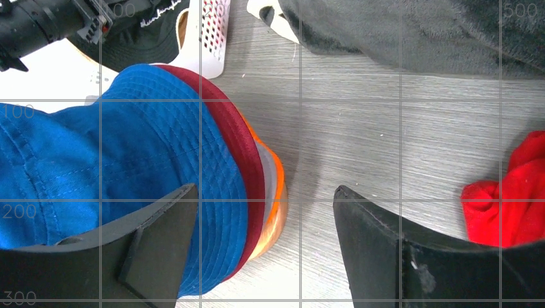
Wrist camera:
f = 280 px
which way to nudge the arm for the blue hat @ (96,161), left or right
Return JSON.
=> {"estimate": "left"}
